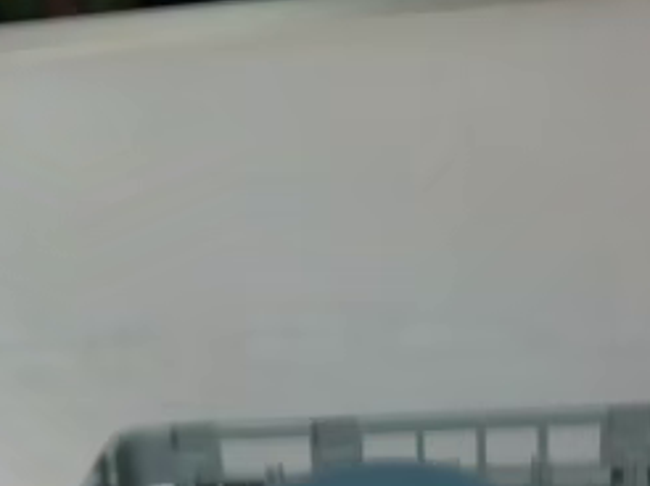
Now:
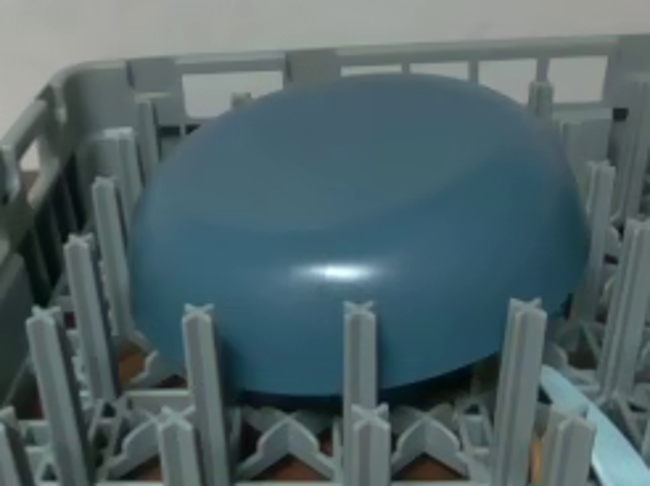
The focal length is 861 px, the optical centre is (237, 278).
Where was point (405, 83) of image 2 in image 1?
[419, 474]
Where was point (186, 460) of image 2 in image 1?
out of view
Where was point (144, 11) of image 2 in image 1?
[186, 373]
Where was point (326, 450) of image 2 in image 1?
out of view
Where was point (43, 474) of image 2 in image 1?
out of view
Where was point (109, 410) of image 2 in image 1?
out of view
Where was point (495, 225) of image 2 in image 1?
out of view
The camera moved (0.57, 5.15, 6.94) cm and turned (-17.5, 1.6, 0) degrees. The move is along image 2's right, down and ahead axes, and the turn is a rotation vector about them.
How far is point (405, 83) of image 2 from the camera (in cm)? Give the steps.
Same point in image 1: (419, 474)
Lens distortion: small
With the camera's turn undone = (419, 474) rotated by (17.5, -1.6, 0) degrees = (390, 207)
Disparity in y = 207 - 83 = 124 px
Pixels from centre = 207 - 278 = -71 px
Depth = (focal length * move down - pixels from centre * move ahead) / disparity = (861 * 5.15 - (-71) * 6.94) / 124 = (4434.15 - (-492.74)) / 124 = 4926.89 / 124 = 39.7 cm
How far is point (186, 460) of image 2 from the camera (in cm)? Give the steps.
Same point in image 1: out of view, so can't triangulate
Depth by eye ≈ 24.7 cm
